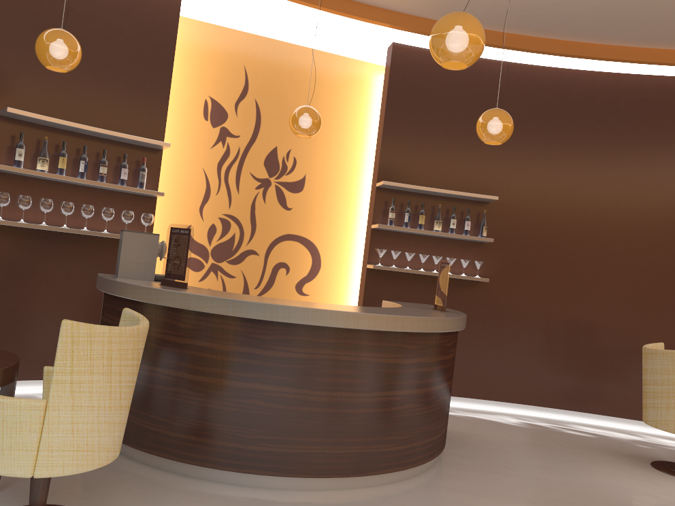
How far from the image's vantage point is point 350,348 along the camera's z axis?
3.66 m

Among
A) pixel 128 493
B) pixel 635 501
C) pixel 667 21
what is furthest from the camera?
pixel 667 21

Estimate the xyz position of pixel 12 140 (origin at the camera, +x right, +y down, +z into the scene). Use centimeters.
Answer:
(-263, -91, 490)

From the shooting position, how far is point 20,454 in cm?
247

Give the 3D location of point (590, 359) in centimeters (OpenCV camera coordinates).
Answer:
(273, 115, 648)

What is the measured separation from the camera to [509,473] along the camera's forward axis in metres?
4.40

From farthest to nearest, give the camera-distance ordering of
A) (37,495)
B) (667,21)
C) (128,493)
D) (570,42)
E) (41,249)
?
(570,42)
(667,21)
(41,249)
(128,493)
(37,495)

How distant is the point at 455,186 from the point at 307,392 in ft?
12.0

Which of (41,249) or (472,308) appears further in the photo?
(472,308)

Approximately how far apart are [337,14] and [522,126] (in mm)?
2334

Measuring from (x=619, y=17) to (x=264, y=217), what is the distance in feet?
13.4

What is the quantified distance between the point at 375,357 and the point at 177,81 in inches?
162

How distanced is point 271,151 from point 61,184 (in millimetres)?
2357

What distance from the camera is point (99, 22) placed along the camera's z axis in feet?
17.3

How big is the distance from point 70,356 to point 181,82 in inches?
180

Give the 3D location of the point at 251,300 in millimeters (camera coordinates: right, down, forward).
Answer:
(-512, 281, 3592)

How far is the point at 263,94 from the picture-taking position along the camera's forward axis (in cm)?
673

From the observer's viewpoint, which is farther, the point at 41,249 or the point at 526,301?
the point at 526,301

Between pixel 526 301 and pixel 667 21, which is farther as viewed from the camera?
pixel 526 301

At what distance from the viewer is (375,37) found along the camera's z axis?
6.57 m

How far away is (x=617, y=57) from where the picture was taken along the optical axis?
6.32m

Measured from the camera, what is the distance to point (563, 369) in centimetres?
651

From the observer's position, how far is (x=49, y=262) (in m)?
5.13
